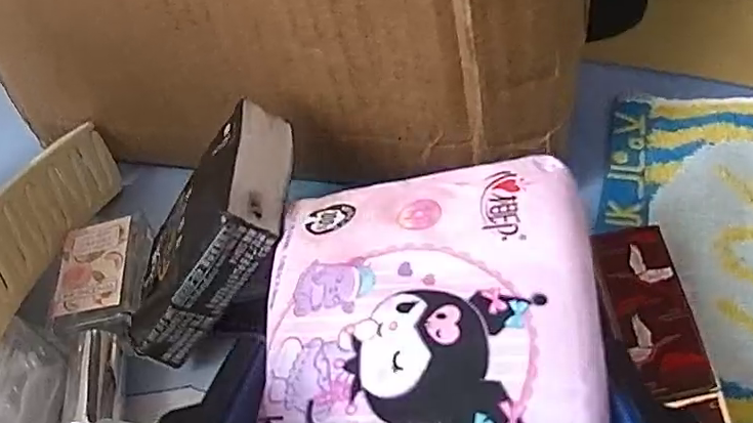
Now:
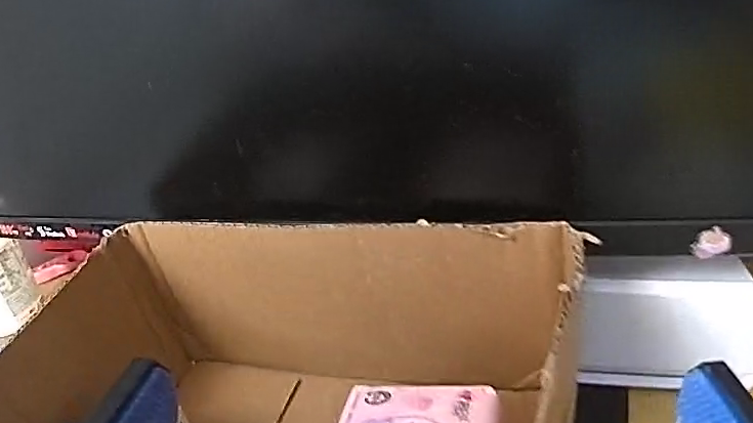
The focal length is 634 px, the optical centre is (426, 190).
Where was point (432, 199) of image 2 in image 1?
out of view
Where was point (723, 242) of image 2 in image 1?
out of view
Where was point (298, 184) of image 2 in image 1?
out of view
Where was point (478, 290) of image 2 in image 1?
out of view
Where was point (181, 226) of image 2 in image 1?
out of view
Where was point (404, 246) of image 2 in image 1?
out of view
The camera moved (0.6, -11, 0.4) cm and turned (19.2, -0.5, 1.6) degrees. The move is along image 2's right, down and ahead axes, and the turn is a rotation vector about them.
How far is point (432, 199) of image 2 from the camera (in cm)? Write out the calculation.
Match in image 1: out of view, so can't triangulate
Depth: about 26.9 cm
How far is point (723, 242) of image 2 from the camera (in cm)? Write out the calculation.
Match in image 1: out of view, so can't triangulate
Depth: about 24.4 cm
